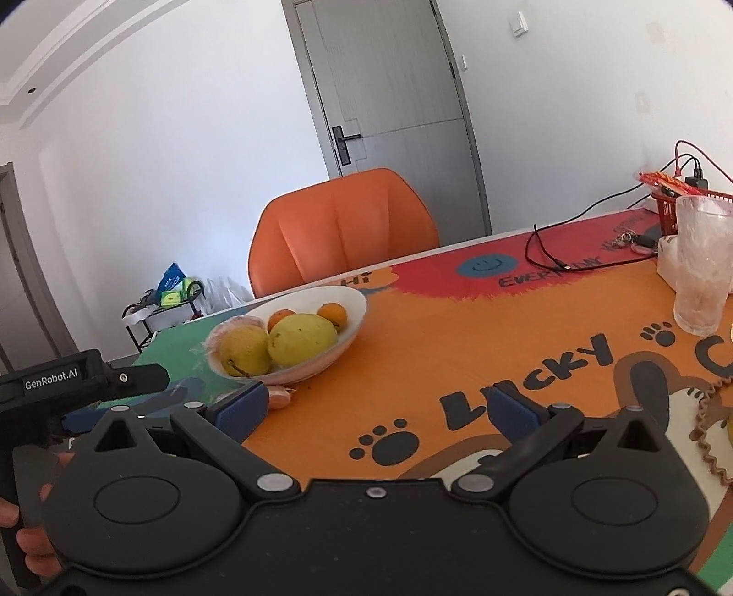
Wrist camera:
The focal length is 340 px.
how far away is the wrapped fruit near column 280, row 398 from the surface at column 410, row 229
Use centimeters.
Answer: about 57.4 centimeters
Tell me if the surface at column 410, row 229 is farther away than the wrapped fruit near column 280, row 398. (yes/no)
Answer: yes
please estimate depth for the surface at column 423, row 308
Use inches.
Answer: about 17.1 inches
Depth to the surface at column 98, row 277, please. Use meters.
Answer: about 1.921 meters
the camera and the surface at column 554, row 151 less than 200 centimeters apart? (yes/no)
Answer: yes
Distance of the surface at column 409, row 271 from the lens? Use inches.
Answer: about 22.0 inches
